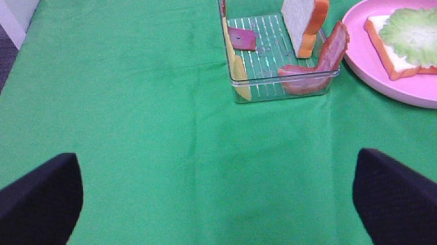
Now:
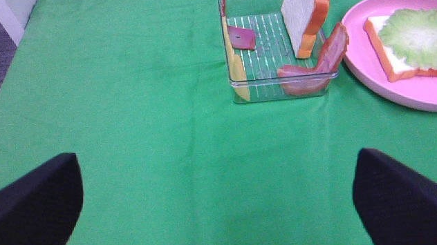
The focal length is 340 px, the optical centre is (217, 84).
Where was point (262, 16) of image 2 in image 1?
[262, 17]
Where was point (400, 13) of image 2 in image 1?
[400, 12]
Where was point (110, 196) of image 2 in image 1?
[112, 196]
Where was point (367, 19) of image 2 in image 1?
[367, 19]
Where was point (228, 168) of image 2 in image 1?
[230, 167]
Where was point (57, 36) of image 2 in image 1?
[59, 39]
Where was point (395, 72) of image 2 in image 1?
[397, 70]
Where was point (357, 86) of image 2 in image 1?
[359, 84]
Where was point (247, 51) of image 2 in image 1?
[248, 51]
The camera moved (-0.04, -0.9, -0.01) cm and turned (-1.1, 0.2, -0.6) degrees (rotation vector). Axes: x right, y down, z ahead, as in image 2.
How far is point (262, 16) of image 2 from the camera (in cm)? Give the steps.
In image 1: (262, 17)
Lens distortion: small
Without the rotation = (262, 17) rotated by (1.1, -0.2, 0.6) degrees = (262, 11)
Parallax in y = 11 - 16 = -5 px, too small to triangulate
Estimated depth: about 54.9 cm
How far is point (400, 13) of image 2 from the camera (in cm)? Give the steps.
In image 1: (400, 12)
Lens distortion: small
Without the rotation = (400, 12) rotated by (1.1, -0.2, 0.6) degrees = (400, 7)
Parallax in y = 7 - 13 = -6 px, too small to triangulate
Estimated depth: about 50.1 cm
